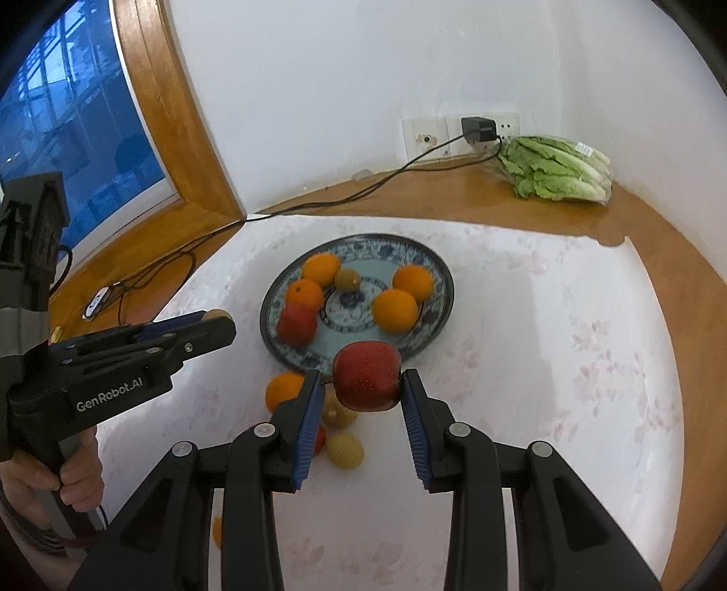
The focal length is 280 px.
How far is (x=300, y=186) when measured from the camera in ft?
1.577

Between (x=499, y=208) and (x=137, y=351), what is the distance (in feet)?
1.339

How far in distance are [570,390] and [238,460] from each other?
209 millimetres

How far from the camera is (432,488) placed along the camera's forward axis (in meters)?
0.065

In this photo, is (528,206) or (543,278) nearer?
(543,278)

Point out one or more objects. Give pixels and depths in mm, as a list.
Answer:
- small brown fruit (348, 279): 254 mm
- yellow fruit (345, 450): 155 mm
- blue-patterned plate (436, 318): 215 mm
- red apple (296, 323): 215 mm

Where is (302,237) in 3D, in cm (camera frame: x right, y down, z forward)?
(-8.3, -9.2, 37.1)

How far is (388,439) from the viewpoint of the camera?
0.566 ft

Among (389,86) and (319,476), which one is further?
(389,86)

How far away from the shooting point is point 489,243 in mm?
285

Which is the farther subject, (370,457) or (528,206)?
(528,206)

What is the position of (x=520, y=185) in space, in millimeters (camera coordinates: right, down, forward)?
(240, -183, 352)

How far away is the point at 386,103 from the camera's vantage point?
0.401 metres

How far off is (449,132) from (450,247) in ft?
1.035

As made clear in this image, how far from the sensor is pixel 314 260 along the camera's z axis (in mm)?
266

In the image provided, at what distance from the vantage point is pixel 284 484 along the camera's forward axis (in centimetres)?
6.4

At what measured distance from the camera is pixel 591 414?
0.139 m

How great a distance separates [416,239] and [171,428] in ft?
1.091
